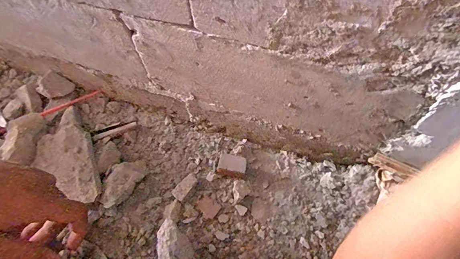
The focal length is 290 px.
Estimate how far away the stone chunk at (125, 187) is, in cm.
66.9
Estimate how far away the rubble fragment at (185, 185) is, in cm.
69.1
